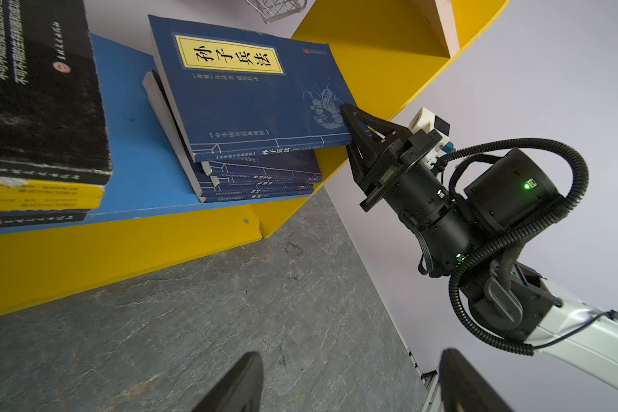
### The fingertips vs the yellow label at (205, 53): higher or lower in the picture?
Lower.

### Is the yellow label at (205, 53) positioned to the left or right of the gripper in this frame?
Left.

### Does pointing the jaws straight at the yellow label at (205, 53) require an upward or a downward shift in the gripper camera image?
Up.

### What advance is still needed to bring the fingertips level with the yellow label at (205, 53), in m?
0.207 m.

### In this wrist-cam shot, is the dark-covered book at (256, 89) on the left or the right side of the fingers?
Left.

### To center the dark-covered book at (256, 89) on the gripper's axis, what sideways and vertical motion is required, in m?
0.084 m to the left and 0.085 m up.

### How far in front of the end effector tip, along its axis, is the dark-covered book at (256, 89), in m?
0.209 m.

